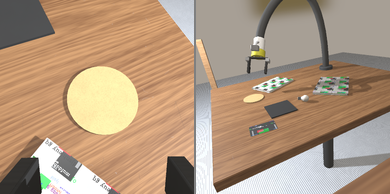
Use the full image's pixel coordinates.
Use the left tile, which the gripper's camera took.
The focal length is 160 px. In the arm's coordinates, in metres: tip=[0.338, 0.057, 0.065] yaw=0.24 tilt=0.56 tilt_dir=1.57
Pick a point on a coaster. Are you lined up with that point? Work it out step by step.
Coaster: at (102, 100)
Where the gripper would land: (91, 164)
Offset right in the image ~ 0.014 m
Offset up in the image ~ 0.077 m
Image right, in the arm's axes = (cos(yaw), sin(yaw)) = (cos(0.24), sin(0.24)) = (0.971, 0.238)
Image up, in the arm's axes = (-sin(yaw), cos(yaw)) = (-0.238, 0.971)
Move = offset right * image right + offset up * image up = 0.014 * (0.971, 0.238) + 0.077 * (-0.238, 0.971) = (-0.005, 0.078) m
Target = tip + move = (0.338, 0.057) + (-0.005, 0.078) = (0.333, 0.135) m
Length of the move = sqrt((-0.005)**2 + 0.078**2) = 0.078 m
Lined up (within 0.02 m)? 0.078 >= 0.02, so no
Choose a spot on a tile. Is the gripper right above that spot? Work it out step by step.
Tile: at (8, 23)
Where the gripper would land: (91, 164)
Offset right in the image ~ -0.119 m
Offset up in the image ~ 0.186 m
Image right, in the arm's axes = (cos(yaw), sin(yaw)) = (cos(0.24), sin(0.24)) = (0.971, 0.238)
Image up, in the arm's axes = (-sin(yaw), cos(yaw)) = (-0.238, 0.971)
Move = offset right * image right + offset up * image up = -0.119 * (0.971, 0.238) + 0.186 * (-0.238, 0.971) = (-0.160, 0.152) m
Target = tip + move = (0.338, 0.057) + (-0.160, 0.152) = (0.178, 0.209) m
Length of the move = sqrt((-0.160)**2 + 0.152**2) = 0.221 m
Lined up (within 0.02 m)? 0.221 >= 0.02, so no
